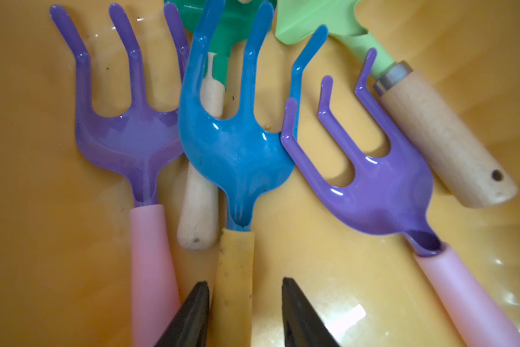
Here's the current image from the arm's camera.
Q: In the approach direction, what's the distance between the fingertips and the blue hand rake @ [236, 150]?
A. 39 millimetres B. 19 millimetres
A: A
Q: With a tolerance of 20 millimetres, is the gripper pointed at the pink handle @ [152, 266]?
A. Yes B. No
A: B
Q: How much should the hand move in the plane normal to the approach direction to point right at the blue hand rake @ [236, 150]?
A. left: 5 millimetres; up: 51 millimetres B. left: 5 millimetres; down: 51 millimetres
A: A
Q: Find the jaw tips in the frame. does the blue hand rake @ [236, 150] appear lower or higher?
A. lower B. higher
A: B
